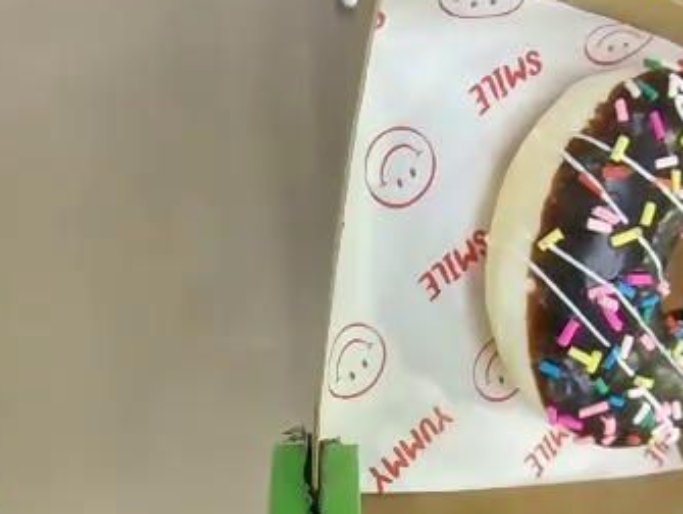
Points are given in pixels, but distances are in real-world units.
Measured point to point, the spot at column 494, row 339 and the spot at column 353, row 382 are 34 millimetres apart.
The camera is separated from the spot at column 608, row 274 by 156 millimetres.
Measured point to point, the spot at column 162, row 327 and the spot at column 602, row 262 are 320 millimetres apart.
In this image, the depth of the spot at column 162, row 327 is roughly 428 millimetres.
